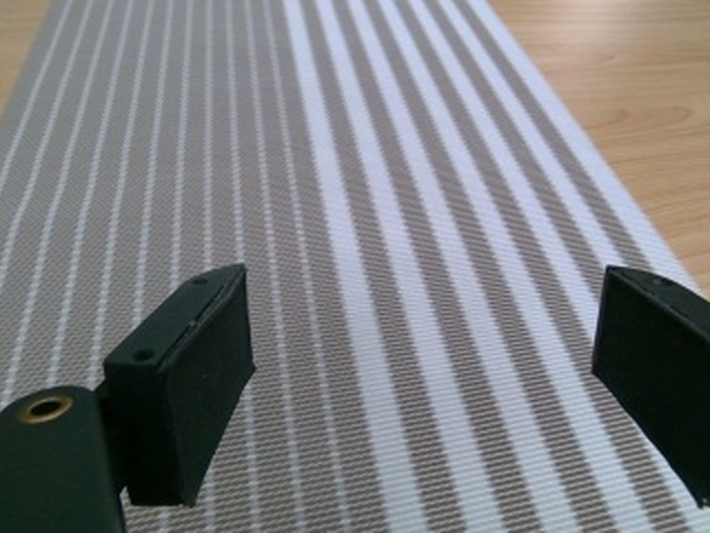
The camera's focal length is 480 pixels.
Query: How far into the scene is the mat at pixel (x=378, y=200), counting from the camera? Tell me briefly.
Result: Estimated at 22.2 cm.
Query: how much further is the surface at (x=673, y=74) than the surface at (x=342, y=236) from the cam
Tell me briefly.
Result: It's 9.6 cm deeper.
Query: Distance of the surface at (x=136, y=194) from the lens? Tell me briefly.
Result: I'd estimate 22.0 cm.
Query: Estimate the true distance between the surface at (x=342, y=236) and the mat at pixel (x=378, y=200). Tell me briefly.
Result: Somewhere around 2.7 cm.
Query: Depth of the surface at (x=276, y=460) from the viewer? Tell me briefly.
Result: I'd say 15.1 cm.
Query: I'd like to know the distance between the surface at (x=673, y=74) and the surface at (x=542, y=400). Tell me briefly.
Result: Estimated: 26.6 cm.
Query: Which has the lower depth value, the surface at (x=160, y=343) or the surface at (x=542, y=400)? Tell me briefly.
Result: Closer: the surface at (x=160, y=343)
